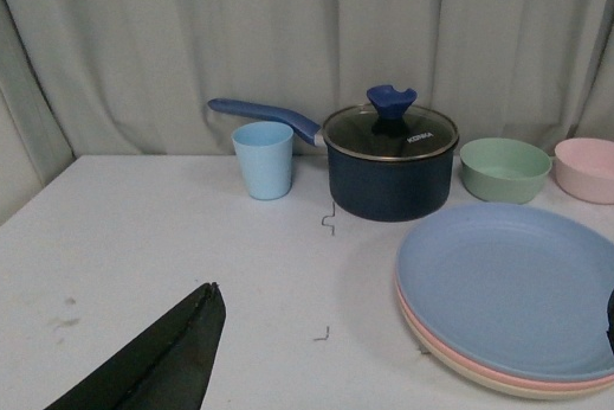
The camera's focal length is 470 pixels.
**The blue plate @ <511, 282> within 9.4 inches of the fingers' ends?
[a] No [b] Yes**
[a]

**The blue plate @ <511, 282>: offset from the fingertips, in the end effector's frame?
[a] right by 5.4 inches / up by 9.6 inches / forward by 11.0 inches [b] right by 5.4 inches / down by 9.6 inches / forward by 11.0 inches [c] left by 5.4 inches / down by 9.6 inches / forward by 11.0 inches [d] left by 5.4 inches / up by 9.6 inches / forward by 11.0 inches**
[b]

